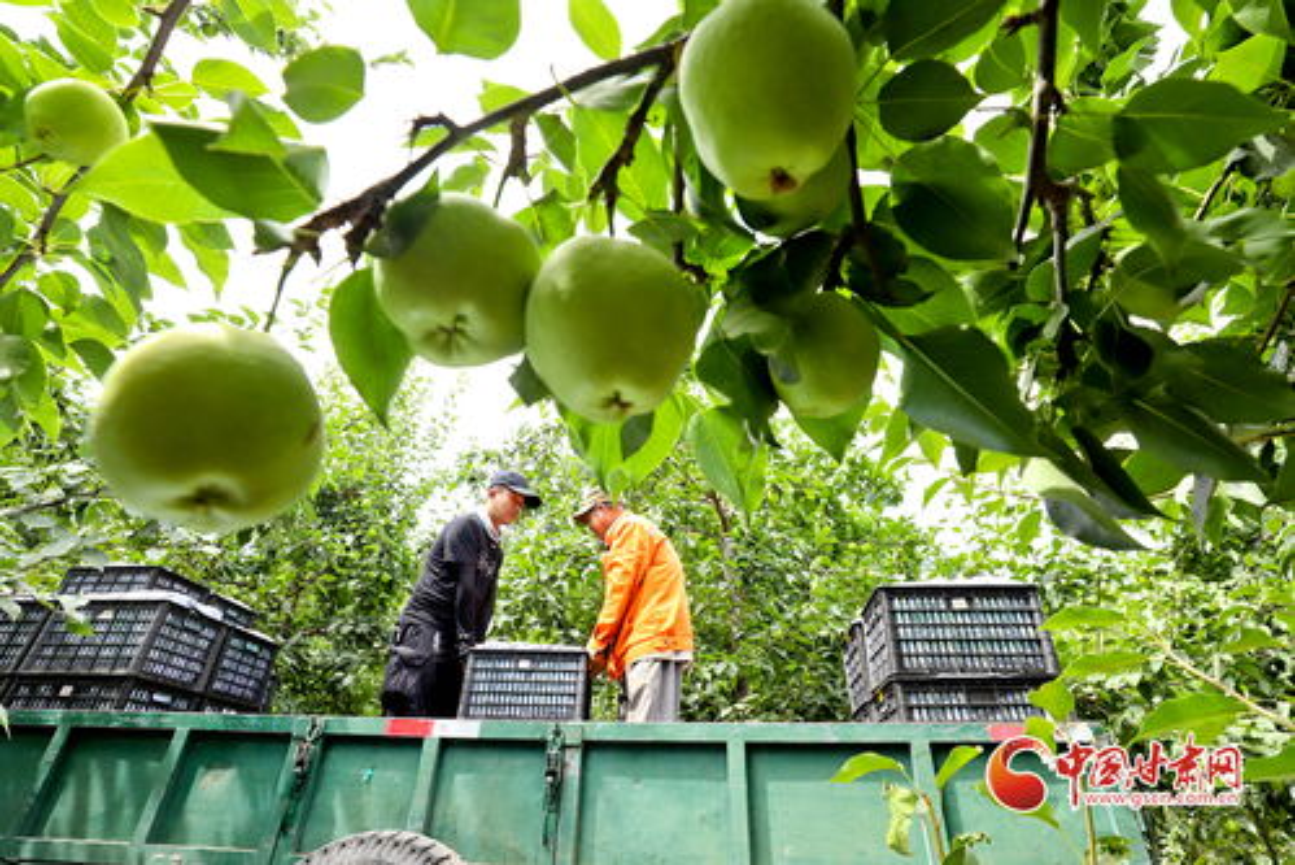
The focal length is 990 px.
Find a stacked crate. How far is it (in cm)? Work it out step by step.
Location: (948, 653)
Edges: (847, 663), (1049, 640)
Size in the image = sqrt((1049 - 847)^2 + (663 - 640)^2) = 203 px
True size: about 65.4 cm
Distance = focal length * true size / size in the image = 990 * 65.4 / 203 = 318.9 cm
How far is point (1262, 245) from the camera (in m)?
1.18
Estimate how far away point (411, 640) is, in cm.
384.4
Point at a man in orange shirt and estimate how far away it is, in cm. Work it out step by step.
Location: (639, 611)
Edges: (605, 494), (657, 720)
Size in the image = sqrt((657 - 605)^2 + (720 - 494)^2) = 232 px
True size: about 87.0 cm
Distance = focal length * true size / size in the image = 990 * 87.0 / 232 = 371.2 cm
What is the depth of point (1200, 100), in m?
1.11
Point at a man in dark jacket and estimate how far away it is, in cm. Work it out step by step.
Location: (452, 603)
Edges: (403, 713), (509, 471)
Size in the image = sqrt((509 - 403)^2 + (713 - 471)^2) = 264 px
True size: about 104.6 cm
Distance = focal length * true size / size in the image = 990 * 104.6 / 264 = 392.2 cm
